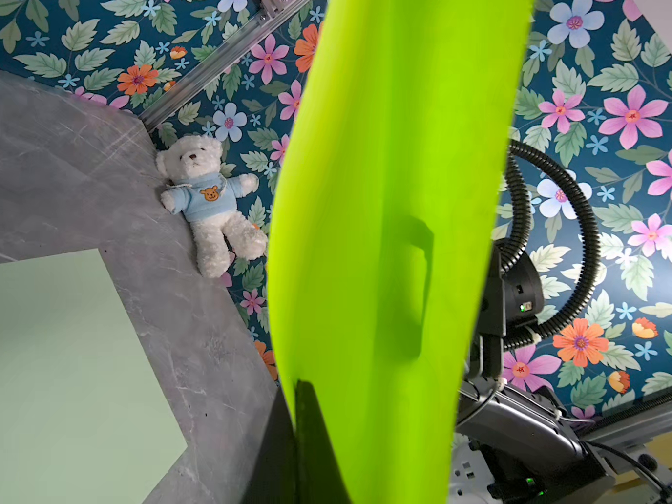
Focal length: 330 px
In this image, the pale green sheet located at column 53, row 401 sits on the gripper's left.
